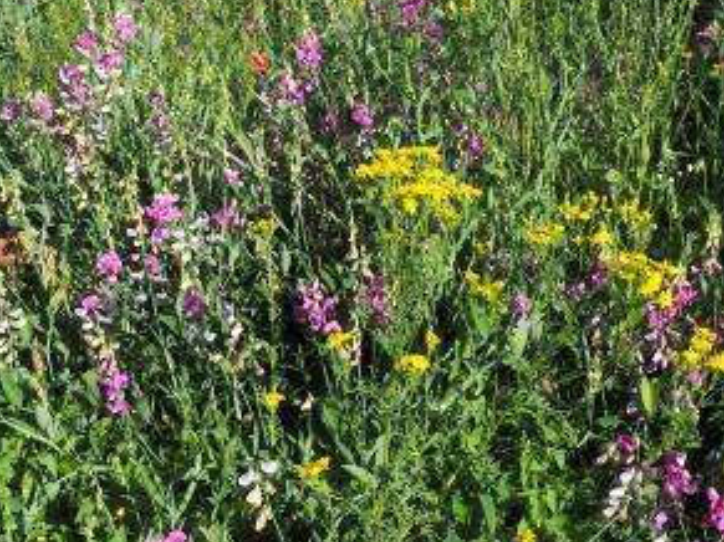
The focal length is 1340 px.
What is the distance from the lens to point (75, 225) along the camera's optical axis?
10.1ft

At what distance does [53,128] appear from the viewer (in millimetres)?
3101

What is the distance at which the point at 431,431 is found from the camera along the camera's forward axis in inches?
91.4

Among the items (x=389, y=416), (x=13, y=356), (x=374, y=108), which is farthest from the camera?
(x=374, y=108)

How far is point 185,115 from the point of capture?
3008 mm

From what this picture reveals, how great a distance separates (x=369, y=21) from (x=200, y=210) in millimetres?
929

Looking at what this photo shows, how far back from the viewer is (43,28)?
4474mm

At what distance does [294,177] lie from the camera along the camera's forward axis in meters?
2.76

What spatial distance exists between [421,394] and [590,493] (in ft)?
1.14

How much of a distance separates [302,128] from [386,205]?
28.9 inches

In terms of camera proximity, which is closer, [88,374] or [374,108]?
[88,374]

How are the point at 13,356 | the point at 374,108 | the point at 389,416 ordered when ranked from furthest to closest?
the point at 374,108
the point at 13,356
the point at 389,416

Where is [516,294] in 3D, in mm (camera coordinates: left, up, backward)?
(-285, -43, -2464)

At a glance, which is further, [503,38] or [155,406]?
[503,38]

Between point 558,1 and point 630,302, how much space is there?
4.71 ft

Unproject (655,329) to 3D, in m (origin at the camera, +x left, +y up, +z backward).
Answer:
(-0.52, -0.10, -2.34)

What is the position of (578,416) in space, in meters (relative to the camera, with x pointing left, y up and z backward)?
(-0.40, -0.27, -2.46)

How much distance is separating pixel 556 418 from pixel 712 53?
1615 millimetres

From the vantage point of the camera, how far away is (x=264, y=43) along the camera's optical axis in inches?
158

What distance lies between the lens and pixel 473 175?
2.87 meters

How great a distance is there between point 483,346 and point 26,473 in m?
0.83

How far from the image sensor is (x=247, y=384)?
254cm

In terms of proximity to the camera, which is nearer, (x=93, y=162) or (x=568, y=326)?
(x=568, y=326)
